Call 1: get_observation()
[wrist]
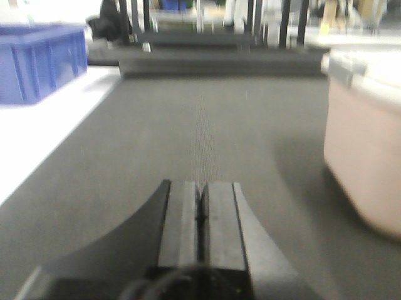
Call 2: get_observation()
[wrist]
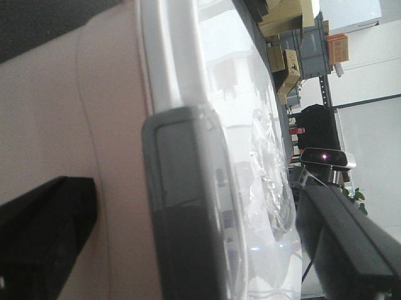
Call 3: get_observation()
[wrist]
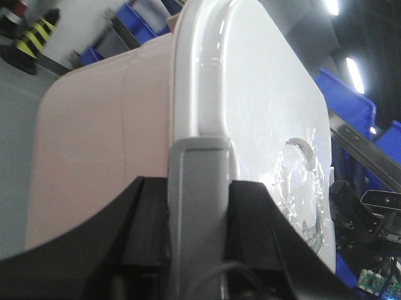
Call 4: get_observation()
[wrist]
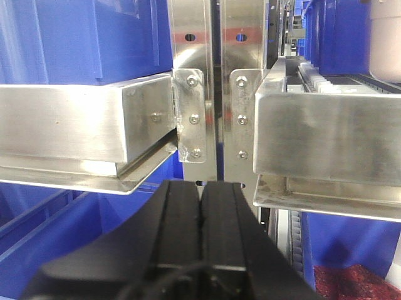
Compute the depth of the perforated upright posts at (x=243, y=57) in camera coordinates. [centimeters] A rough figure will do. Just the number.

34

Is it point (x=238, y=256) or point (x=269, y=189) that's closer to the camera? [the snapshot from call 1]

point (x=238, y=256)

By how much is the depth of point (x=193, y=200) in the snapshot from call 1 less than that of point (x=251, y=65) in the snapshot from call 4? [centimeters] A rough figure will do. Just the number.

24

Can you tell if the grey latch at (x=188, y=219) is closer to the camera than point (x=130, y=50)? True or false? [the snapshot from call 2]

true

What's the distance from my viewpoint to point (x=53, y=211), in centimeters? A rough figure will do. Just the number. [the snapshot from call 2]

9

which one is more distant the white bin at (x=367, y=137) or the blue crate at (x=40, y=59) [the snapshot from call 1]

blue crate

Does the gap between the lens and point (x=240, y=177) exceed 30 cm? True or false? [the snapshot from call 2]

false

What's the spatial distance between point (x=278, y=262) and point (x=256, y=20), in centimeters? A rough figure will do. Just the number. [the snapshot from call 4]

29

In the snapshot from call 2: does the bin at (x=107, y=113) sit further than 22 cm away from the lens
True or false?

false

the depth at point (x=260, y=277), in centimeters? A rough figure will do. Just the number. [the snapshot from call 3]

7

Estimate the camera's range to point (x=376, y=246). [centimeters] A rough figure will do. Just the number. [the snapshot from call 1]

30

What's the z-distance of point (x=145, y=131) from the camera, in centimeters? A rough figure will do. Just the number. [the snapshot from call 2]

8

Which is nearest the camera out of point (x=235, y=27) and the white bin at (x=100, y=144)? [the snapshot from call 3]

point (x=235, y=27)

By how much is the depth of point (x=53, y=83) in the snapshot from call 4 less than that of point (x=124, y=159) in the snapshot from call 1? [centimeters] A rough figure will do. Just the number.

12

